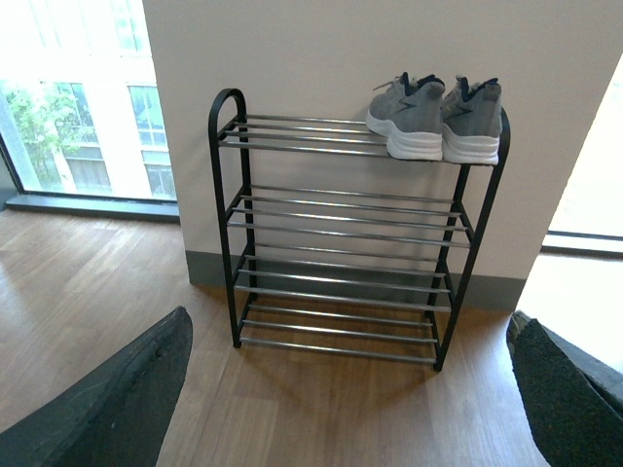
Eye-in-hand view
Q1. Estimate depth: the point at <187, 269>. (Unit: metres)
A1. ~1.185 m.

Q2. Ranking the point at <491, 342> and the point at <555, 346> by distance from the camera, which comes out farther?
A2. The point at <491, 342>.

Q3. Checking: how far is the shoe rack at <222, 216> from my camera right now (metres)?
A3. ~0.758 m.

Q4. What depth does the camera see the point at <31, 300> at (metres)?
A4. ~1.069 m.

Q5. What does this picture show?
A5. A pair of grey sneakers sits on the top shelf of a black and silver metal rack, which stands on a wooden floor against a pale wall between windows, with dark gripper fingers at the lower edges.

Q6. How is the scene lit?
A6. Bright daylight from the windows

